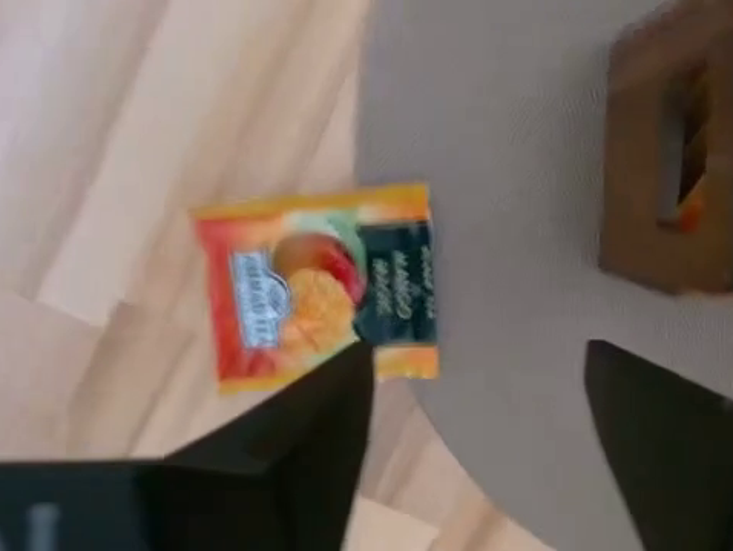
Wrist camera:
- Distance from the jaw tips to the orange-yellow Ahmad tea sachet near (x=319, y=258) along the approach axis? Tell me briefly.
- Estimated 2.3 inches.
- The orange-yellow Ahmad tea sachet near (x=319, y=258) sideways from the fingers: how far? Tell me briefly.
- Roughly 1.9 inches to the left.
